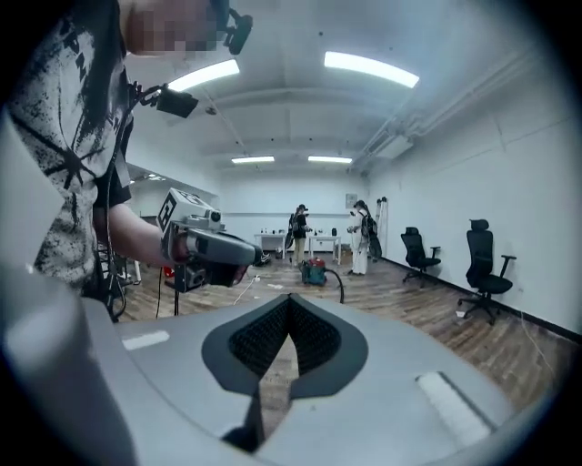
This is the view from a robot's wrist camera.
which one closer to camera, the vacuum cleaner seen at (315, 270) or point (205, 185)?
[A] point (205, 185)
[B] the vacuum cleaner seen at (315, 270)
B
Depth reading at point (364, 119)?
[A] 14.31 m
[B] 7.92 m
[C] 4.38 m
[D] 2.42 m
D
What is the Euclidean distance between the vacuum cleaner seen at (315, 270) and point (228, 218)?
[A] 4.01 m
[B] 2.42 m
A
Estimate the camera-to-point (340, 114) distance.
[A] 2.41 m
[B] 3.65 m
A
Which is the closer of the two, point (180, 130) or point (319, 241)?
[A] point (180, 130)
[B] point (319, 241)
A
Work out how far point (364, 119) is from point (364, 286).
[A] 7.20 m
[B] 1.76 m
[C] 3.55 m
C
